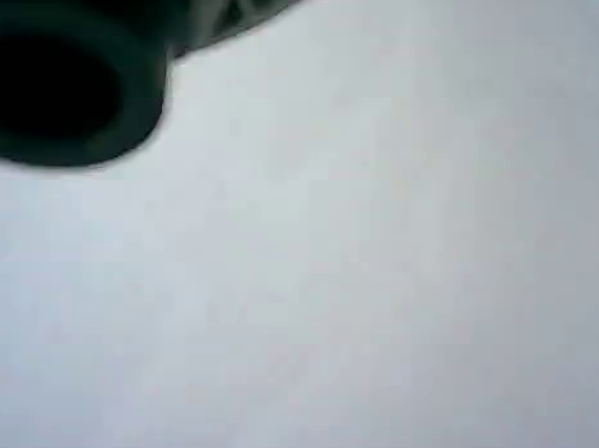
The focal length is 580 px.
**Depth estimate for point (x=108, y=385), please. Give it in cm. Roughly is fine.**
Its depth is about 26 centimetres.

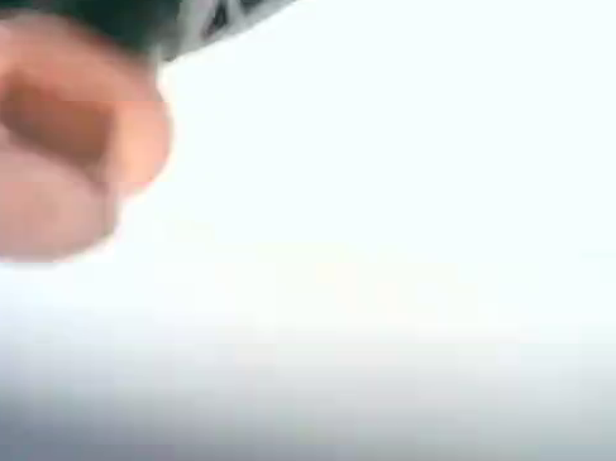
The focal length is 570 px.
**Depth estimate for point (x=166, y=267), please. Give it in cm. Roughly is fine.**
Its depth is about 24 centimetres.

